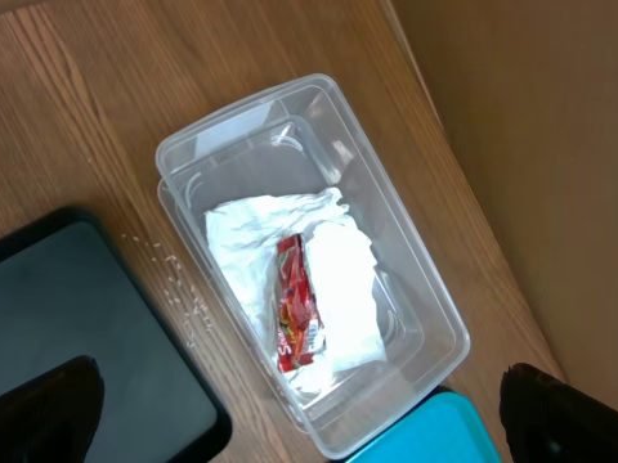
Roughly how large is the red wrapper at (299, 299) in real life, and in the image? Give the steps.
Physical size ~ 13.0 cm
Opposite edges: (299, 234), (301, 365)
Size in pixels = sqrt((301 - 299)**2 + (365 - 234)**2) = 131 px
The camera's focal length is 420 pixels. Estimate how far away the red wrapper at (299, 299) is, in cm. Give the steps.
Depth = focal length * physical size / size in pixels = 420 * 13.0 / 131 = 41.7 cm
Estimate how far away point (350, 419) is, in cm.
44.7
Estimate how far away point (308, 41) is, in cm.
50.6
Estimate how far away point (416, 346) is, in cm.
49.5
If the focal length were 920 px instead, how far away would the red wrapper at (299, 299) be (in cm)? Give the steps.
Depth = focal length * physical size / size in pixels = 920 * 13.0 / 131 = 91.3 cm
